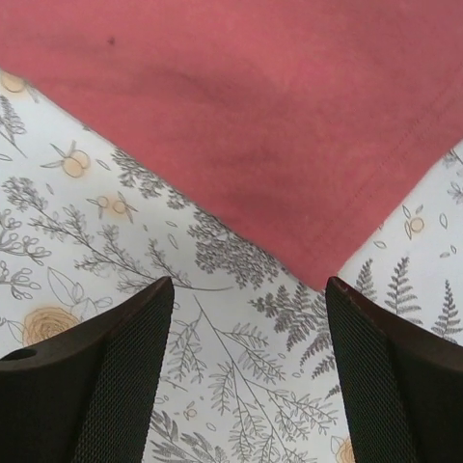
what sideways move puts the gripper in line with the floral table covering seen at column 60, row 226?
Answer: Should be 10.2 cm left.
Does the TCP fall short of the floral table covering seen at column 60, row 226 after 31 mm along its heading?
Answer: yes
